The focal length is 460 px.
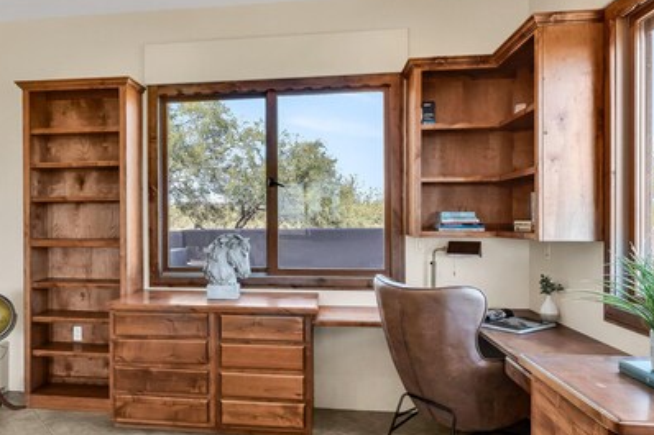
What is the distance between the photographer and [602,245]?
2476 millimetres

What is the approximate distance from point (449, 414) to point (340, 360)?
98cm

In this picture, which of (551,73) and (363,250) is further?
(363,250)

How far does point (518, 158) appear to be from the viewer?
124 inches

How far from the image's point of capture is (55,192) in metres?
3.21

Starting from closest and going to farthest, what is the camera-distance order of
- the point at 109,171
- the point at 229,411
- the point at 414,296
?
the point at 414,296
the point at 229,411
the point at 109,171

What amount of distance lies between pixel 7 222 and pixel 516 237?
3538 mm

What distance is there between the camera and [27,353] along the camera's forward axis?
9.54 feet

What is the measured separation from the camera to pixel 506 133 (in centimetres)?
321

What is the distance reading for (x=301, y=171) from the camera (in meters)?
3.31

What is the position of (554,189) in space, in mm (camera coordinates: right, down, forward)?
(1081, -135, 2456)

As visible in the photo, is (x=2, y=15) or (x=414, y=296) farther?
(x=2, y=15)

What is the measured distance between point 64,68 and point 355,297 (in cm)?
277

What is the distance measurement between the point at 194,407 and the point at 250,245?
116 cm

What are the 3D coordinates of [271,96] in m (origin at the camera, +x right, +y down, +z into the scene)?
(-0.41, -0.87, 3.27)

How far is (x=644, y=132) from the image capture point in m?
2.31

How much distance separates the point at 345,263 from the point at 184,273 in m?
1.19

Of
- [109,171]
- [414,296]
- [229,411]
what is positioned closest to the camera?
[414,296]

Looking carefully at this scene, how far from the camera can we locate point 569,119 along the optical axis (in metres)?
2.46

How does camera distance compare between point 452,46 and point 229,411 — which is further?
point 452,46

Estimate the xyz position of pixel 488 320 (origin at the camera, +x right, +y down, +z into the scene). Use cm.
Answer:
(89, 59, 278)

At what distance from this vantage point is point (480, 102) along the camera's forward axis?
323 cm

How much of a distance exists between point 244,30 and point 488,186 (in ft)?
6.56
